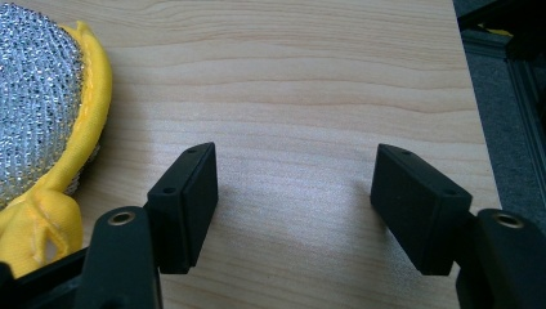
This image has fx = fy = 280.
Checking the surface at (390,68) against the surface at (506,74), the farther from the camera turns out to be the surface at (506,74).
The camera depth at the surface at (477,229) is 6 cm.
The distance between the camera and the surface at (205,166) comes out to 8 cm.
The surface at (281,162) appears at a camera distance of 12 cm.
